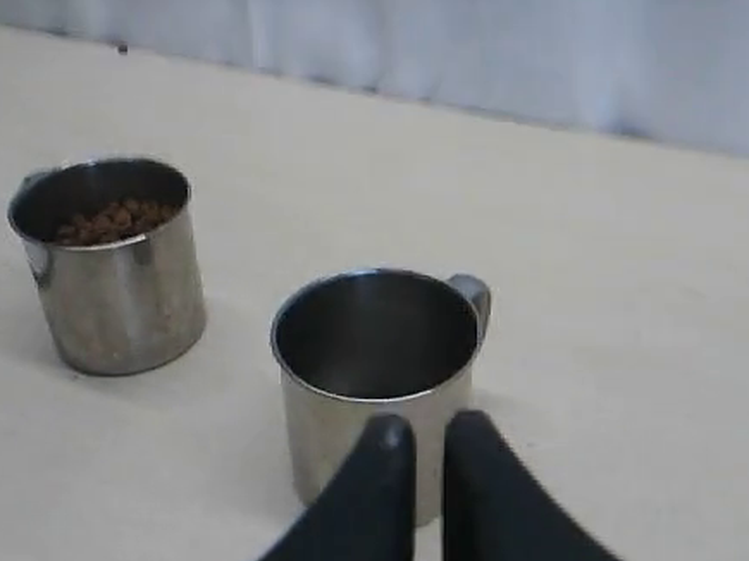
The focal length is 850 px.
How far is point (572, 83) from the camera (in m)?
0.638
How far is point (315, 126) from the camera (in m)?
0.653
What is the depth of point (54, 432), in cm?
40.0
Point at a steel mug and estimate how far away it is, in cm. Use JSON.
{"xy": [121, 302], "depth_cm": 40.1}
